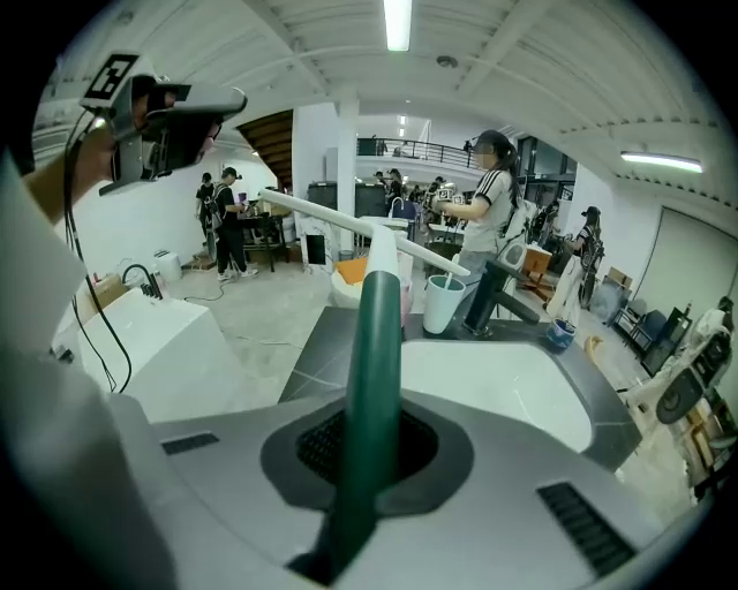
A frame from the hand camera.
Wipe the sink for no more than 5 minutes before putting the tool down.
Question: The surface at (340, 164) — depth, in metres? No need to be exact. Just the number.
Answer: 2.1

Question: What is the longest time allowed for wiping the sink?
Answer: 5 minutes

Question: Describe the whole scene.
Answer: A tool with a dark green handle and a white crossbar is held up in front of a dark counter with a white sink. Behind it is a large white-walled room where several people are standing and working at different spots. There are bright lights on the ceiling and a railed upper level at the back.

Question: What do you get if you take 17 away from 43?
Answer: Taking 17 away from 43 leaves 26.

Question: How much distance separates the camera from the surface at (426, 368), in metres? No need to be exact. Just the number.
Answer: 0.3

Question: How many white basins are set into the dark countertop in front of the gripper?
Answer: One

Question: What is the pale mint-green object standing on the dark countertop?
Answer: It is a cup with a thin handle or stick poking out of it.

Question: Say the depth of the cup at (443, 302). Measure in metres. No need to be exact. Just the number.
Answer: 0.3

